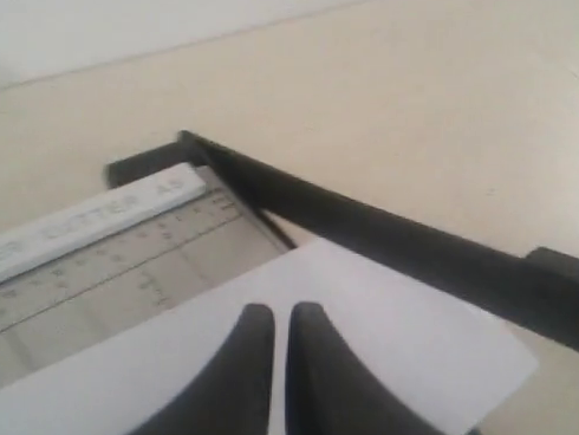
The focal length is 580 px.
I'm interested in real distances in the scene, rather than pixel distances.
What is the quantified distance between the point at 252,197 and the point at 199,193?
0.084ft

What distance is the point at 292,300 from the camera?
0.253 m

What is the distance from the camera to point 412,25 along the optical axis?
0.511 meters

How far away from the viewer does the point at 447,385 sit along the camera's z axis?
24.1 cm

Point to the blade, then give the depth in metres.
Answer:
[410, 240], 0.216 metres

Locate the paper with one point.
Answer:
[410,336]

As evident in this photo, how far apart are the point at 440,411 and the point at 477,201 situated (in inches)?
6.91

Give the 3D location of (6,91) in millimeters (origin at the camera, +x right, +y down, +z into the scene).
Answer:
(-177, -79, 367)

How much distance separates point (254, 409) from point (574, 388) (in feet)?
0.879

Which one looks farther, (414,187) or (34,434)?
(414,187)

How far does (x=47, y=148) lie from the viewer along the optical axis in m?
0.336

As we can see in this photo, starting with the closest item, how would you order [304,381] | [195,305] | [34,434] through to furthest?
[304,381] → [34,434] → [195,305]

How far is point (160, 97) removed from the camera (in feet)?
1.260

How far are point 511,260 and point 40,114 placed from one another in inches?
11.39

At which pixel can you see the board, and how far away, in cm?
[91,277], 23.9 cm

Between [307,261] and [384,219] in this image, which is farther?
[307,261]

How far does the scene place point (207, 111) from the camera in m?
0.383

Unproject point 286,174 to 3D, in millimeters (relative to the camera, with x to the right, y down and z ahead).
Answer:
(-1, -20, 267)

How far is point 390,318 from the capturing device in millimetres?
258

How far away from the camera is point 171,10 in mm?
408
